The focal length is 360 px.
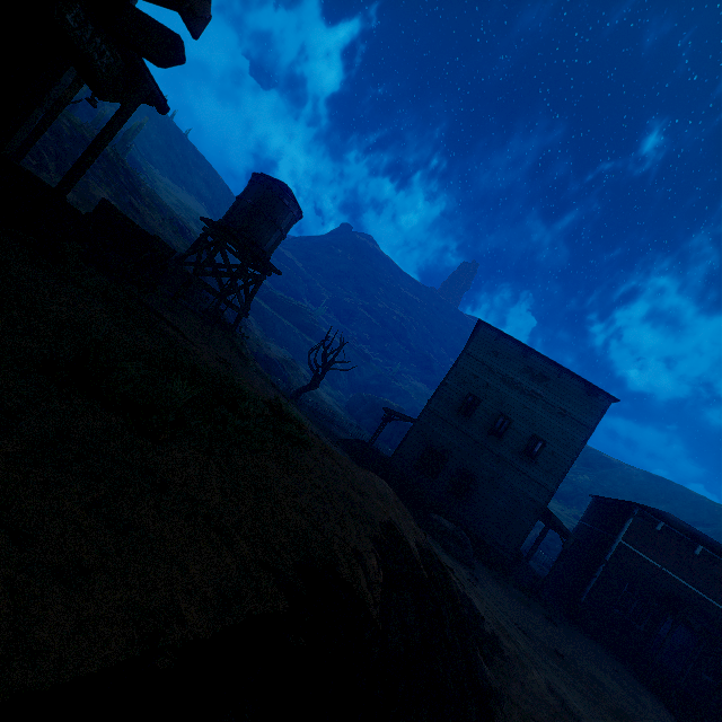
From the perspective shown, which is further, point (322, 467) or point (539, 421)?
point (539, 421)

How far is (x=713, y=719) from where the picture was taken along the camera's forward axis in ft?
54.7

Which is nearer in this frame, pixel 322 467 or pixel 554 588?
pixel 322 467

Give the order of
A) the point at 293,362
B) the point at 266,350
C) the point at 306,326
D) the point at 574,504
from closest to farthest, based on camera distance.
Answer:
1. the point at 266,350
2. the point at 293,362
3. the point at 574,504
4. the point at 306,326

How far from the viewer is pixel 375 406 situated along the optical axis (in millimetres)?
52094

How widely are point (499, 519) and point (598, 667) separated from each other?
6.55 m

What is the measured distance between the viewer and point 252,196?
14.7m

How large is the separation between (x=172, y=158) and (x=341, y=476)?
292 ft

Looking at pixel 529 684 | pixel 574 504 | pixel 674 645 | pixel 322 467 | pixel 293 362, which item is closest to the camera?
pixel 322 467

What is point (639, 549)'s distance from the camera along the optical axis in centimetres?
1909

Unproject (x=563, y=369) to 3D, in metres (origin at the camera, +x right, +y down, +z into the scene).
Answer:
(11.26, 0.47, 20.08)

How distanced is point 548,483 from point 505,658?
40.4ft

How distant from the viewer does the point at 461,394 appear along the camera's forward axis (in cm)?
2089

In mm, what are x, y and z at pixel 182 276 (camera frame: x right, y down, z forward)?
(-8916, -4191, 18000)

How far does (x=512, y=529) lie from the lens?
62.7 feet

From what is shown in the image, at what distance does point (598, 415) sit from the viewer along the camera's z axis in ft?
64.1

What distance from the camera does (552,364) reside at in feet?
66.9

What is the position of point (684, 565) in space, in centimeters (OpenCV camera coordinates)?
(1647, 1043, 1839)

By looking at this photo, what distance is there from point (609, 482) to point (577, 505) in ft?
45.2

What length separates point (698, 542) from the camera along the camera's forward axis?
18.3 metres

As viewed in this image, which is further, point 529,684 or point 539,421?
point 539,421

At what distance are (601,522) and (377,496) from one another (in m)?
24.1

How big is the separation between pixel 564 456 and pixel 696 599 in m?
8.91
